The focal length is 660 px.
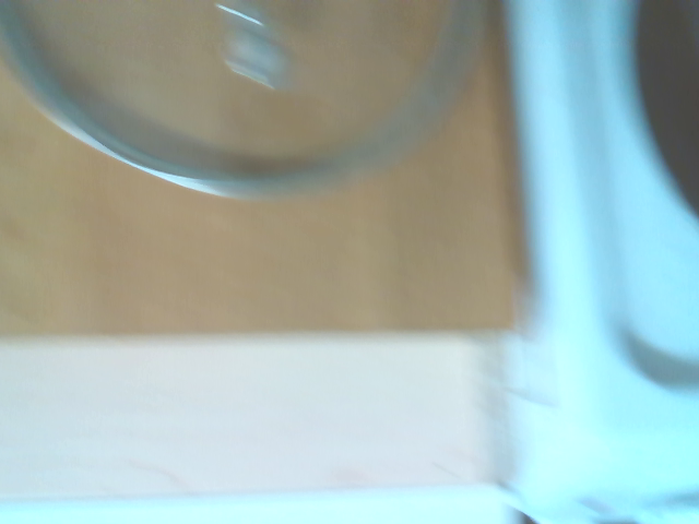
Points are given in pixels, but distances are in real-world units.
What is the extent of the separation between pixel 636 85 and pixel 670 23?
0.029 meters

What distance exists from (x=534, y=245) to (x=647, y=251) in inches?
1.64

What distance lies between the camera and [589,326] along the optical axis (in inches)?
9.54

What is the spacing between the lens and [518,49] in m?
0.251

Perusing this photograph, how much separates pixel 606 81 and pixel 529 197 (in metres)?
0.053

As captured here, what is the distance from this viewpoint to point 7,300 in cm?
23.0

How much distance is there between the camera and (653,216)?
0.818ft

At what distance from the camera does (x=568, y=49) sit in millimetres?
252

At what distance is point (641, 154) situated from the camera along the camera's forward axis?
9.87 inches

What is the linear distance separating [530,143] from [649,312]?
7.6 centimetres

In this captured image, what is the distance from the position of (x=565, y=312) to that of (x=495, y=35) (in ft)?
0.351

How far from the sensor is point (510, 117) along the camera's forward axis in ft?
0.818

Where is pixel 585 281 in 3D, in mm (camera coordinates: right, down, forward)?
(86, 9, 244)

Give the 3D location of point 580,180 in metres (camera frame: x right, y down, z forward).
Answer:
(0.085, -0.028, 0.247)

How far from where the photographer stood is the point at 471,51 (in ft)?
0.817

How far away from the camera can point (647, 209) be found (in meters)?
0.249

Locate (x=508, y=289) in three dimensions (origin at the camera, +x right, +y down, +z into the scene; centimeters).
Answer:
(5.8, 1.3, 24.4)

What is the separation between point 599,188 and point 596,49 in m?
0.053
